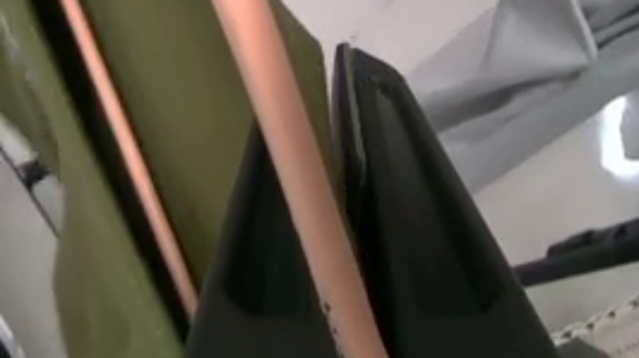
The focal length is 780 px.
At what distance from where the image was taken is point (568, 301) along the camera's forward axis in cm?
134.6

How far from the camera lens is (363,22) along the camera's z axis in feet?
4.424

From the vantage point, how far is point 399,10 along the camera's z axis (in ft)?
4.527

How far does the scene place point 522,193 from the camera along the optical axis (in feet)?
4.516

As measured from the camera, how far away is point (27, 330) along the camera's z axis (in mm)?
793

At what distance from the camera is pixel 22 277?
0.804 m

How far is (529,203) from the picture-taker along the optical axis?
1.378m

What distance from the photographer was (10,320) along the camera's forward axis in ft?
2.585
